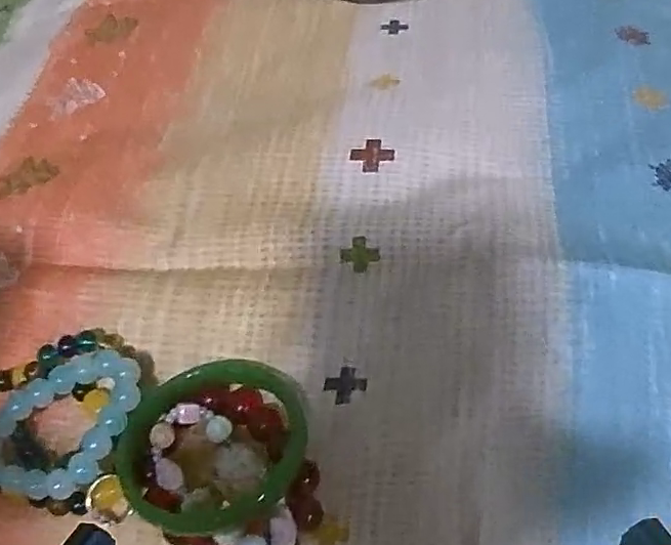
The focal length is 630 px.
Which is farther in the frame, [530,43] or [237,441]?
[530,43]

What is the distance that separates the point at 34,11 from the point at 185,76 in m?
0.196

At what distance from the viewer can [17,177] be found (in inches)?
12.61

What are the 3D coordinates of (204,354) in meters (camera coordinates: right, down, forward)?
(-0.053, 0.032, 0.247)

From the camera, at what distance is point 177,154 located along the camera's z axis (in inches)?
12.28

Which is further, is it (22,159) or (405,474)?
(22,159)

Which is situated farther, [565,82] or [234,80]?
[234,80]

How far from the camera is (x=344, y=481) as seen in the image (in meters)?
0.211

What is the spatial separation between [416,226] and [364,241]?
23 millimetres

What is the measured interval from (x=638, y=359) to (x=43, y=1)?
1.587ft

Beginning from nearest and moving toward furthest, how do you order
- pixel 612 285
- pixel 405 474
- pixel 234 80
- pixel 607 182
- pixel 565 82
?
pixel 405 474
pixel 612 285
pixel 607 182
pixel 565 82
pixel 234 80

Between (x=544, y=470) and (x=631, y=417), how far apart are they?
40 millimetres

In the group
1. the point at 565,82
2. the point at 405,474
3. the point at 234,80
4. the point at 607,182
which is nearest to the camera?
the point at 405,474

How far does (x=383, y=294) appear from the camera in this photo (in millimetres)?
249

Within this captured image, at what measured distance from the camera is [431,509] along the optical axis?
20.0 cm

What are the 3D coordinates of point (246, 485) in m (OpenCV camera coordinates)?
(-0.032, 0.074, 0.213)

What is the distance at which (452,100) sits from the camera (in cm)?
30.7

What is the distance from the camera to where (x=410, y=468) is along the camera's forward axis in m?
0.209

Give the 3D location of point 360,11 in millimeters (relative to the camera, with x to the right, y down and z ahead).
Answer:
(13, -160, 363)

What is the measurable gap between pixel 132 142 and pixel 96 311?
10.4cm

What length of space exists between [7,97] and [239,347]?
26.2 centimetres

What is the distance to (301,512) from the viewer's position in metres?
0.202

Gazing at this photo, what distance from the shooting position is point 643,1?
35.3cm
